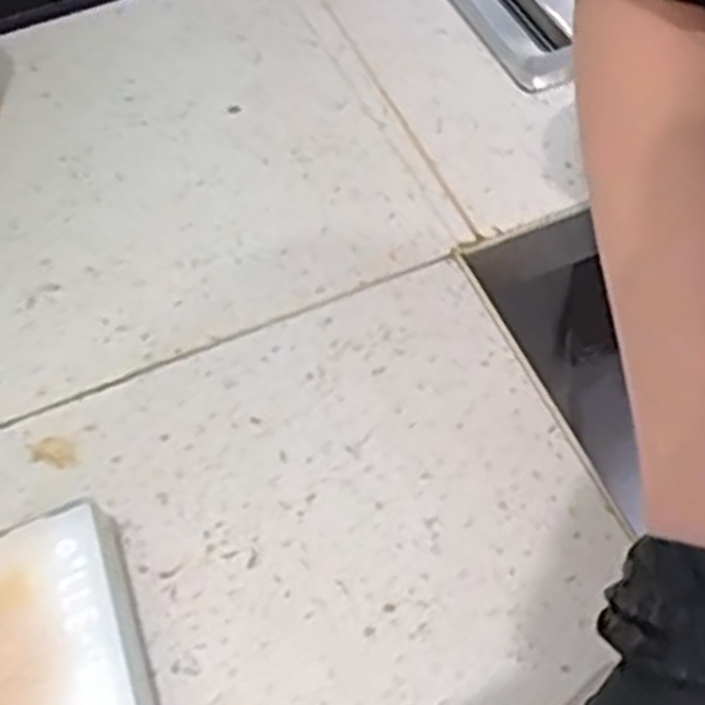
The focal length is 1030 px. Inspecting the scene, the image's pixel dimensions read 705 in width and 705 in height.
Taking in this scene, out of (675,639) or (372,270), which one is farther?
(372,270)

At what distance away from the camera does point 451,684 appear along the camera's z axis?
1.241 feet

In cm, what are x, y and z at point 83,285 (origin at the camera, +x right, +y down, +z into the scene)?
(-13.0, -3.4, 51.0)

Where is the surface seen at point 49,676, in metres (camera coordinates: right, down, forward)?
(-0.101, 0.107, 0.375)

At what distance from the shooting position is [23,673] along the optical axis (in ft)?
1.241

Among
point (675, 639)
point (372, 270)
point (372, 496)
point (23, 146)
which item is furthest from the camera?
point (23, 146)

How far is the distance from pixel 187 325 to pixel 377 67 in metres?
0.199

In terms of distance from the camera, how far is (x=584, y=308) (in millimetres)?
606

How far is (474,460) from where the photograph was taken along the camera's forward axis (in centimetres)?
42.7

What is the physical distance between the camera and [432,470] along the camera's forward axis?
42.8 centimetres

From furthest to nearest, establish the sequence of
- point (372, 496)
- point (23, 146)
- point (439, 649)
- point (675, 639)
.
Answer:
1. point (23, 146)
2. point (372, 496)
3. point (439, 649)
4. point (675, 639)

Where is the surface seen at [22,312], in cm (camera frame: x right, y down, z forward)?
(-15.5, -2.0, 50.2)

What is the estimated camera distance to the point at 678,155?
0.304 meters

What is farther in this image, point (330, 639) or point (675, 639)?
point (330, 639)

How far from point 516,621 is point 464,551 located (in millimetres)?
33

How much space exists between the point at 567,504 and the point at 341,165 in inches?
8.68

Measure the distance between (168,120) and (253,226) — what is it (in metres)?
0.097

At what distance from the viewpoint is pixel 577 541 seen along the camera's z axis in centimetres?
40.2

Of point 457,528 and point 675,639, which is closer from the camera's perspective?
point 675,639

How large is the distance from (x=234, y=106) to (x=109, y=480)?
0.232 metres

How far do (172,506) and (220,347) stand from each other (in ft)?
0.254

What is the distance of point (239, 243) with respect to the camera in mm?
515

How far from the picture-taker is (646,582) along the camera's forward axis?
298mm
